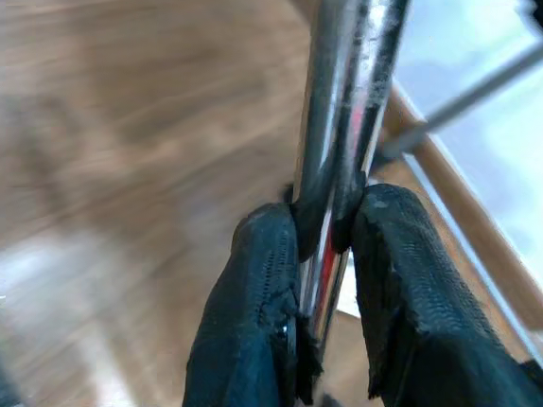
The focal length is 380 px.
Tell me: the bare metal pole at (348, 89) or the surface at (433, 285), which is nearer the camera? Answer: The surface at (433, 285).
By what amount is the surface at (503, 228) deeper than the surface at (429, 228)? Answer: Approx. 60.2 cm.
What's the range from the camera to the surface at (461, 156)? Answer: Approx. 66.6 cm.
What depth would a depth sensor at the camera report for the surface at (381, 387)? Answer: Approx. 6.8 cm.
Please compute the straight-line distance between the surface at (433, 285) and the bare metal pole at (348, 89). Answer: Approx. 4.4 cm.
